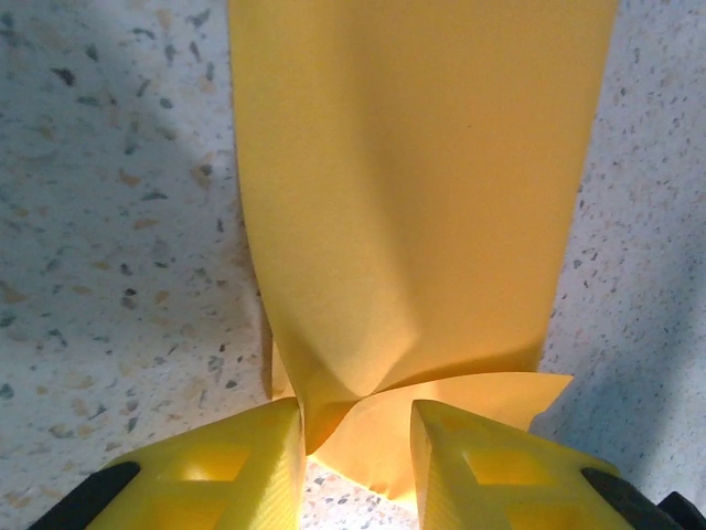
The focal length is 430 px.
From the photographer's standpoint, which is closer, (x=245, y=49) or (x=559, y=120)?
(x=245, y=49)

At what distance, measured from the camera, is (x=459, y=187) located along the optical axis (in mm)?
106

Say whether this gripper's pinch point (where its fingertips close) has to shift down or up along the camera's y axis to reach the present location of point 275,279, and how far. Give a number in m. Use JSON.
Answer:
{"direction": "up", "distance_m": 0.031}

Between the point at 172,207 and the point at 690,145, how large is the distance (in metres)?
0.185

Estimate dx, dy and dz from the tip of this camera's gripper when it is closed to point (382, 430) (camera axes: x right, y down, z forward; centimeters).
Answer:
(0.7, 1.1, 2.3)

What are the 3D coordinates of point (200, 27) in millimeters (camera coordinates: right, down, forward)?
(-24, -38, 67)

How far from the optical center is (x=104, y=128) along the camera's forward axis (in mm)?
65

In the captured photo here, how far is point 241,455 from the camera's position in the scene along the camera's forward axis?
0.071 metres

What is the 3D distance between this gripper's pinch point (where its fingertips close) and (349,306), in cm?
2.5

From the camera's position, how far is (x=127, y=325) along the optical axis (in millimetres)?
75

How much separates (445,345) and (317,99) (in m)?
0.073

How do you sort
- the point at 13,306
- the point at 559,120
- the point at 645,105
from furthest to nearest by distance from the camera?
the point at 645,105
the point at 559,120
the point at 13,306

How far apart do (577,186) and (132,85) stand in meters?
0.122

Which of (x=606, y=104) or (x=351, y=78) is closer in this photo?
(x=351, y=78)

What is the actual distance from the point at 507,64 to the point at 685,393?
0.789 feet

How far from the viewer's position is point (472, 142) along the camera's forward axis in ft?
0.341

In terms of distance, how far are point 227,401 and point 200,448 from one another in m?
0.019

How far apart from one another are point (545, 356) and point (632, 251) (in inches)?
2.16

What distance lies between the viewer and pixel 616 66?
0.409 feet

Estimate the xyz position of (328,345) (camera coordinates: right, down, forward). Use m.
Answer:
(-0.006, 0.018, 0.098)

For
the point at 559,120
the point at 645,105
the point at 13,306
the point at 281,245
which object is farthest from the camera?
the point at 645,105

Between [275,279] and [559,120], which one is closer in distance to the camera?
[275,279]

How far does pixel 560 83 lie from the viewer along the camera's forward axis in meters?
0.114

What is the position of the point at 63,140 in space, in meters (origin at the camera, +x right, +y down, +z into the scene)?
(-0.043, -0.018, 0.063)

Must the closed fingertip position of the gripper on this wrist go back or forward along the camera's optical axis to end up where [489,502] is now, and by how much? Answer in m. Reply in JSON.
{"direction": "back", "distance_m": 0.037}

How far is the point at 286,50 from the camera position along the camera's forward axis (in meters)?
0.075

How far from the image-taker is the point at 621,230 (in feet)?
0.501
